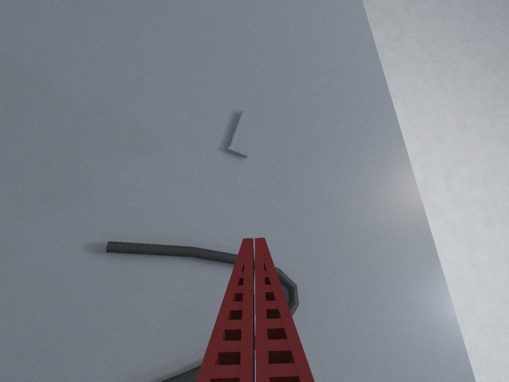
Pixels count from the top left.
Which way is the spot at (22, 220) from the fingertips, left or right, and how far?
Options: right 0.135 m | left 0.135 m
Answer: left 0.135 m
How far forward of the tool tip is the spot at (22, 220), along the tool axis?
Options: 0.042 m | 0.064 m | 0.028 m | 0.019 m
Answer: 0.042 m
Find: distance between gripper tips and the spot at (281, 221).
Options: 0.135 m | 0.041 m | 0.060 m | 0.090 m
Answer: 0.090 m
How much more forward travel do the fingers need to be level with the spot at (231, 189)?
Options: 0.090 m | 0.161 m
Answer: 0.090 m
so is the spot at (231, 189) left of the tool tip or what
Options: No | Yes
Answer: Yes
